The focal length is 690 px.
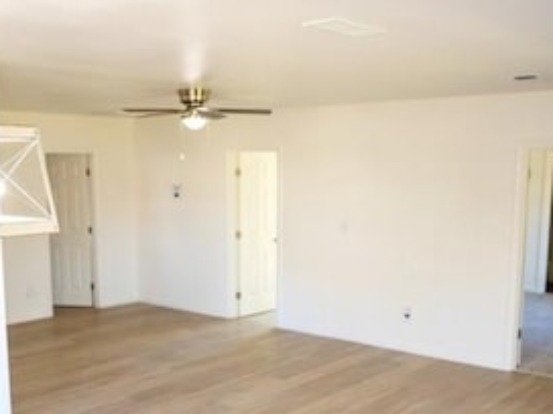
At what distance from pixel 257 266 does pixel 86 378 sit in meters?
3.24

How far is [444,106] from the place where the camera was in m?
6.54

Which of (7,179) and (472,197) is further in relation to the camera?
(472,197)

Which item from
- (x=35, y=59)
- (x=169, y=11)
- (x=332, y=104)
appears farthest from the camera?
(x=332, y=104)

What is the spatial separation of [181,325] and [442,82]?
13.8 ft

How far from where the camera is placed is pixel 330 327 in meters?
7.46

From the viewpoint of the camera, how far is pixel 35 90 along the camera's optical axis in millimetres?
5774

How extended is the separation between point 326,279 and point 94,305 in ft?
10.7

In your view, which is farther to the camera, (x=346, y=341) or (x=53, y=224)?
(x=346, y=341)

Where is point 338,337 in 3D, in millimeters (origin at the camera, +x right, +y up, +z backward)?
(668, -1426, -7362)

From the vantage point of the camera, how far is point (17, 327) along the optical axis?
7.79 meters

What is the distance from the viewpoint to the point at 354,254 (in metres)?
7.22

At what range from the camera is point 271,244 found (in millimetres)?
8982

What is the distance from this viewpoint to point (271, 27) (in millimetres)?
3342

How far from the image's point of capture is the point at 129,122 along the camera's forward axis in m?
9.07

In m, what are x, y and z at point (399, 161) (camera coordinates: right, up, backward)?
(1.19, 0.42, -6.84)

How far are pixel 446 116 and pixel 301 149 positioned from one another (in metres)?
1.66

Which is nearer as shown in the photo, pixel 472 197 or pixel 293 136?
pixel 472 197

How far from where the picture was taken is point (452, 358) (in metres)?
6.55

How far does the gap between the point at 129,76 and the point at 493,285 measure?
3.68 metres

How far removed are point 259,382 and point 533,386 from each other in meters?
2.33

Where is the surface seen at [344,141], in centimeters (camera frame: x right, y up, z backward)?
(69, 65, -723)

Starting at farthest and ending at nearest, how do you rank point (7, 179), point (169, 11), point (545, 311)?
point (545, 311), point (169, 11), point (7, 179)
